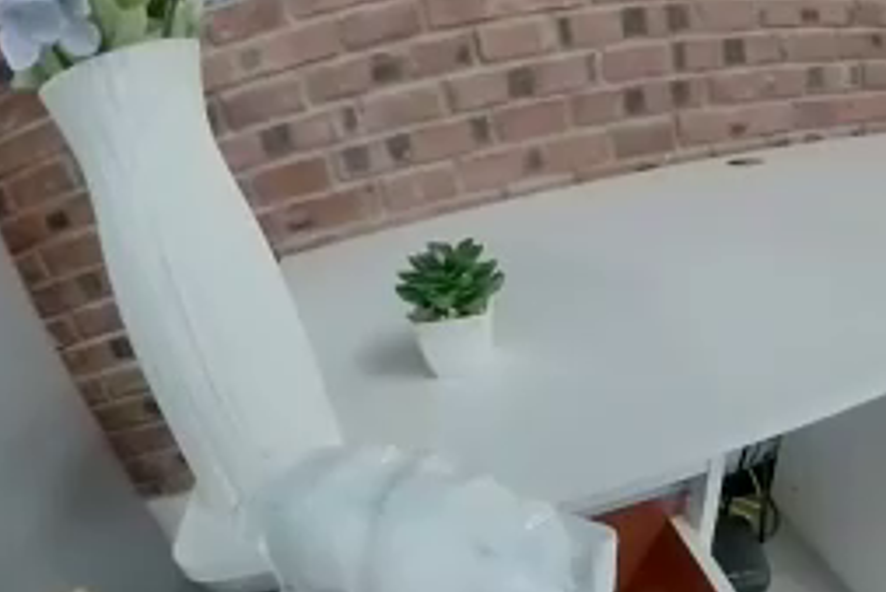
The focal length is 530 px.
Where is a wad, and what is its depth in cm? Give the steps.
Location: (435, 530)
Opposite edges: (259, 538), (613, 550)
Apparent size = √((613 − 259)² + (550 − 538)²) = 354 px
Physical size ≈ 8.9 cm
Depth = focal length × physical size / apparent size = 530 × 8.9 / 354 = 13.3 cm
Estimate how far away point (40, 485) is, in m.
0.660
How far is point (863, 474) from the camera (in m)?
0.717
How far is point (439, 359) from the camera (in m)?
0.352
